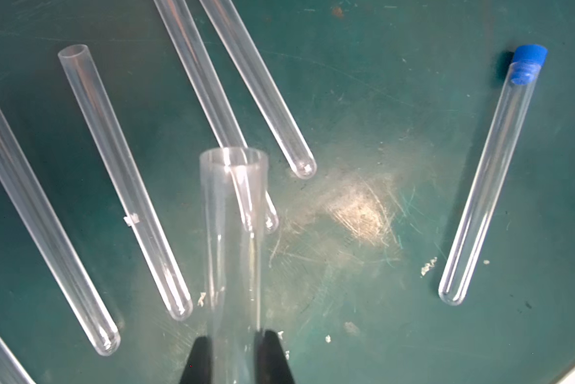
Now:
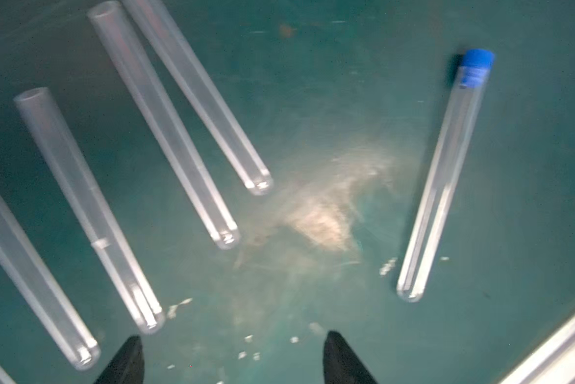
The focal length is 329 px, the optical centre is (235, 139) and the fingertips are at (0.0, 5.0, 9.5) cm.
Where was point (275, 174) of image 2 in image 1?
[318, 158]
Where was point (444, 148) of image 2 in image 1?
[492, 145]
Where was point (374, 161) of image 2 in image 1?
[419, 153]
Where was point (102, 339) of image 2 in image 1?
[123, 324]
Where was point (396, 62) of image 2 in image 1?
[446, 53]
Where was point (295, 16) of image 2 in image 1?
out of view
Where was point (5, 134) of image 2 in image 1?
[40, 93]
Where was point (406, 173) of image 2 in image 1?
[451, 168]
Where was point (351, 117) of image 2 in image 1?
[399, 105]
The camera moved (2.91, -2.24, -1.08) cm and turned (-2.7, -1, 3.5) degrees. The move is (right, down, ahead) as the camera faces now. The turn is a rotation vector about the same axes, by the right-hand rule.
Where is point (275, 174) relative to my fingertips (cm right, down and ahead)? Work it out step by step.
In image 1: (318, 158)
Lens distortion: small
Without the rotation = (318, 158) rotated by (2.7, 1, -3.5) degrees = (325, 137)
Shift in x = 325 − 275 = 50 px
Pixels from centre = 325 − 235 = 90 px
Depth = (focal length × move right − pixels from centre × move ahead) ÷ shift = (329 × 2.91 − 90 × (-1.08)) ÷ 50 = (957.39 − (-97.2)) ÷ 50 = 1054.59 ÷ 50 = 21.1 cm
Right of the camera = (x − centre x) × depth ÷ focal length = (275 − 235) × 21.1 ÷ 329 = 2.6 cm
Down from the camera = (y − centre y) × depth ÷ focal length = (174 − 139) × 21.1 ÷ 329 = 2.2 cm
Offset = (right, down, depth) − fingertips = (2.6, 2.2, 21.1) − (0.0, 5.0, 9.5) = (2.6, -2.8, 11.6) cm
Between the fingers? no
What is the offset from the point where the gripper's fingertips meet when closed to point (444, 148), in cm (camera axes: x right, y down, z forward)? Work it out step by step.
In image 1: (492, 145)
Lens distortion: small
Without the rotation = (492, 145) rotated by (2.7, 1, -3.5) degrees = (501, 113)
Shift in x = 501 − 444 = 57 px
Pixels from centre = 501 − 235 = 266 px
Depth = (focal length × move right − pixels from centre × move ahead) ÷ shift = (329 × 2.91 − 266 × (-1.08)) ÷ 57 = (957.39 − (-287.28)) ÷ 57 = 1244.67 ÷ 57 = 21.8 cm
Right of the camera = (x − centre x) × depth ÷ focal length = (444 − 235) × 21.8 ÷ 329 = 13.8 cm
Down from the camera = (y − centre y) × depth ÷ focal length = (148 − 139) × 21.8 ÷ 329 = 0.6 cm
Offset = (right, down, depth) − fingertips = (13.8, 0.6, 21.8) − (0.0, 5.0, 9.5) = (13.8, -4.4, 12.3) cm
Between the fingers? no
